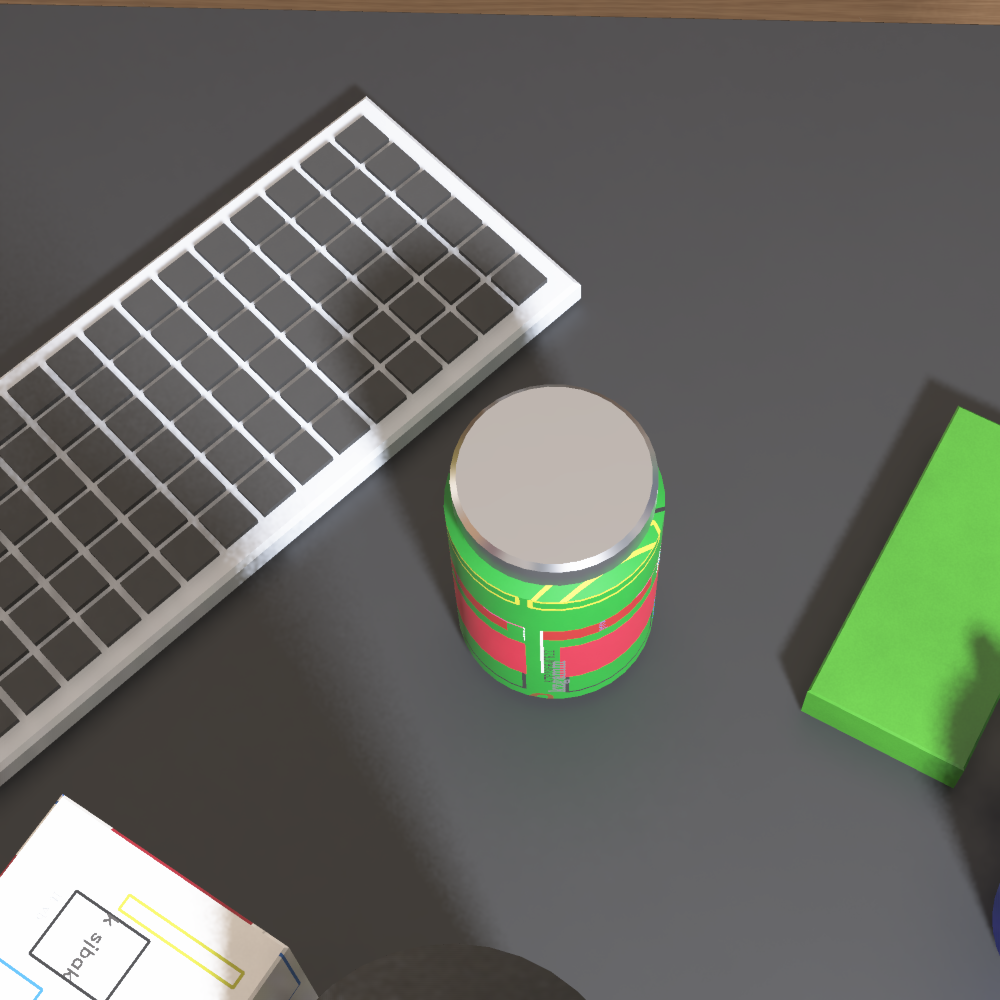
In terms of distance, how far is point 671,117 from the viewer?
83.2 cm

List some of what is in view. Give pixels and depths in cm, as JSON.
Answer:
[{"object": "box", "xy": [927, 617], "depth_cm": 70.8}]

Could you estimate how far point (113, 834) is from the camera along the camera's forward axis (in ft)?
1.585

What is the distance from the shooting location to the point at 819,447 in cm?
76.3

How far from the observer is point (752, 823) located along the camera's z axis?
70.1 cm

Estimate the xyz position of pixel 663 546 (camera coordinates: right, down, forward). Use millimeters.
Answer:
(63, 18, 748)

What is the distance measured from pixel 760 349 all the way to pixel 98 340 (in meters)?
0.264

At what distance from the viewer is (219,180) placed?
825 millimetres

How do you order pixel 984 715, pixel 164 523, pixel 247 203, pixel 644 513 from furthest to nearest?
pixel 247 203, pixel 164 523, pixel 984 715, pixel 644 513

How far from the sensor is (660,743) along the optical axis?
0.714 meters

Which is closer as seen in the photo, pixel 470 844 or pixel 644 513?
pixel 644 513

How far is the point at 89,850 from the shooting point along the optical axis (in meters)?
0.481

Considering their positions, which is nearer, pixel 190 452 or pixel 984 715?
pixel 984 715

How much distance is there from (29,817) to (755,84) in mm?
425

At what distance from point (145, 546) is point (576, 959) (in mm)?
222

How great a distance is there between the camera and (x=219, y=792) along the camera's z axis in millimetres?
712

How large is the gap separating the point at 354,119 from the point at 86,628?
24.5 centimetres

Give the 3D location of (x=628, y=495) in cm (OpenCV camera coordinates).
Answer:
(4.1, -0.1, 62.5)
